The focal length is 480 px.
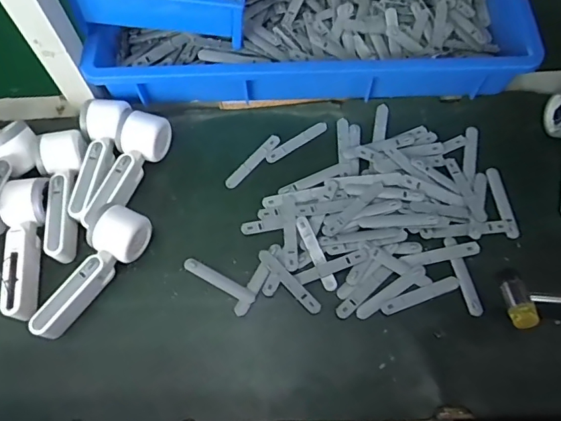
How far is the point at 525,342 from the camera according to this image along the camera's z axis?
0.539 meters

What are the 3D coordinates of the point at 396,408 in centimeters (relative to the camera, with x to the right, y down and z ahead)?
(12.2, 20.9, 51.2)

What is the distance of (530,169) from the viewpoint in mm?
626

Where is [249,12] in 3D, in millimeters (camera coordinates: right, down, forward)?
(-43, -274, 664)

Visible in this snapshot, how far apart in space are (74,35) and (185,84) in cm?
14.6

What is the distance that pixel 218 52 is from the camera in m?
0.627

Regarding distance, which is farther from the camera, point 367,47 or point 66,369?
point 367,47

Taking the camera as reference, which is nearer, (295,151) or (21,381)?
(21,381)

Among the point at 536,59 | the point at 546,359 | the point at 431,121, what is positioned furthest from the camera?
the point at 431,121

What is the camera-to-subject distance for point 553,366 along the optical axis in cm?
52.9

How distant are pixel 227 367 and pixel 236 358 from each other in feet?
0.044

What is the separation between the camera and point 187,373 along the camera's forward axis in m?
0.529

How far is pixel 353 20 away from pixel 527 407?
513mm

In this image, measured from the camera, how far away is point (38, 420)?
52.3 centimetres

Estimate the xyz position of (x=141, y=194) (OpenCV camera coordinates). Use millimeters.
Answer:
(-183, -21, 625)

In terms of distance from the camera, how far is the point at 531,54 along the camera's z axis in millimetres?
595

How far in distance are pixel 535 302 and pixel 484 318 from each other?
0.195 ft

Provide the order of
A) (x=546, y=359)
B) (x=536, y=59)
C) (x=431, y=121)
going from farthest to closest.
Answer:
(x=431, y=121) → (x=536, y=59) → (x=546, y=359)

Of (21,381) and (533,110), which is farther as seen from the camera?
(533,110)

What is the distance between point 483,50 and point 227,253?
46.4 centimetres

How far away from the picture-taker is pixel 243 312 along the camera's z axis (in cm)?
55.5

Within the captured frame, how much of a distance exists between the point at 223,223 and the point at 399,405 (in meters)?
0.287

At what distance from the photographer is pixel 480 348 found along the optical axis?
0.543 m
